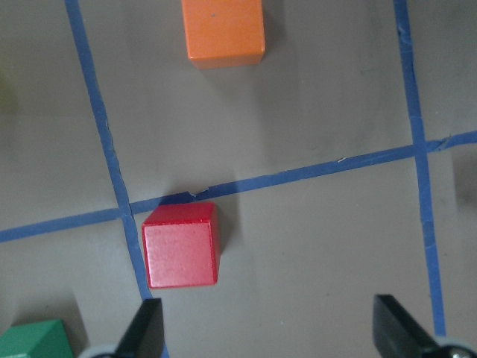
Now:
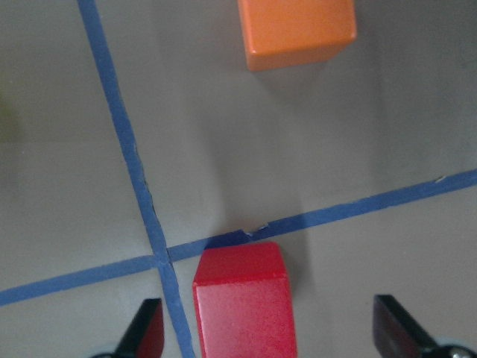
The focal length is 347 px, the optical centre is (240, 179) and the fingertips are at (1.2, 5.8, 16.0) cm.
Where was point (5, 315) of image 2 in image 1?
[1, 251]
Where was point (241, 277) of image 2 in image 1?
[177, 221]
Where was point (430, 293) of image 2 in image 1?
[331, 247]
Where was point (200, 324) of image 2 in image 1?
[147, 254]
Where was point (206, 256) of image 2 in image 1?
[158, 209]
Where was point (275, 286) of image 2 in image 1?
[201, 228]
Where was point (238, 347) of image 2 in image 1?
[173, 274]
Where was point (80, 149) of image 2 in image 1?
[64, 122]
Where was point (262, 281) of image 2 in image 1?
[192, 224]
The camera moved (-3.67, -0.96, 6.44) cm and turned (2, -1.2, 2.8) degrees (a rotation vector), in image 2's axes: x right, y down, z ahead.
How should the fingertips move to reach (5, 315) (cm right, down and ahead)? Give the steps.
Same point in image 1: (1, 251)
Lens distortion: small
Corrected for the turn = (1, 251) rotated by (-2, 1.2, -2.8) degrees = (14, 274)
Parallax in y = 274 - 315 = -41 px
Pixels from centre = 274 - 179 = 95 px
Depth = (focal length * move down - pixels from centre * move ahead) / parallax = (347 * (-0.96) - 95 * 6.44) / (-41) = (-333.12 - 611.8) / (-41) = -944.92 / (-41) = 23.0 cm
Right of the camera ≈ -15.7 cm
Down from the camera ≈ 9.2 cm
Offset = (right, down, depth) - fingertips = (-15.7, 9.2, 23.0) - (1.2, 5.8, 16.0) = (-16.9, 3.4, 7.0) cm
If I closed now, would that point be between the fingertips? no
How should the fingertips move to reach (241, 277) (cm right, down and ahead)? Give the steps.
Same point in image 1: (177, 221)
Lens distortion: small
Corrected for the turn = (177, 221) rotated by (-2, 1.2, -2.8) degrees = (187, 236)
Parallax in x = 187 - 241 = -54 px
Pixels from centre = 187 - 240 = -53 px
Depth = (focal length * move right - pixels from centre * move ahead) / parallax = (347 * (-3.67) - (-53) * 6.44) / (-54) = (-1273.49 - (-341.32)) / (-54) = -932.17 / (-54) = 17.3 cm
Right of the camera = (x - centre x) * depth / focal length = (241 - 240) * 17.3 / 347 = 0.0 cm
Down from the camera = (y - centre y) * depth / focal length = (277 - 179) * 17.3 / 347 = 4.9 cm
Offset = (right, down, depth) - fingertips = (0.0, 4.9, 17.3) - (1.2, 5.8, 16.0) = (-1.2, -0.9, 1.3) cm
If I closed now, would that point be between the fingertips? maybe
